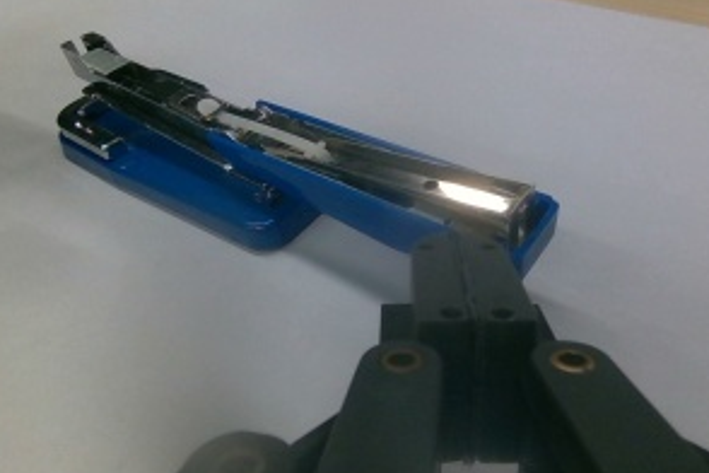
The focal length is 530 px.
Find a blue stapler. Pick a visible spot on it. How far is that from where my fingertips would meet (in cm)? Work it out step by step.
Where the fingertips would meet: at (448, 273), depth ~ 11.2 cm
Blue stapler: at (252, 167), depth ~ 17.2 cm
Forward = object depth - fingertip depth = 17.2 - 11.2 = 6.0 cm
Right of the fingertips ~ -5.9 cm
Down from the fingertips ~ -3.1 cm
Straight-line distance = sqrt(forward**2 + right**2 + down**2) = sqrt(6.0**2 + (-5.9)**2 + (-3.1)**2) = 9.0 cm
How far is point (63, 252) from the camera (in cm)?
18.6
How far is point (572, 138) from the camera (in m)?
0.206
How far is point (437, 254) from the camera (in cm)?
9.3
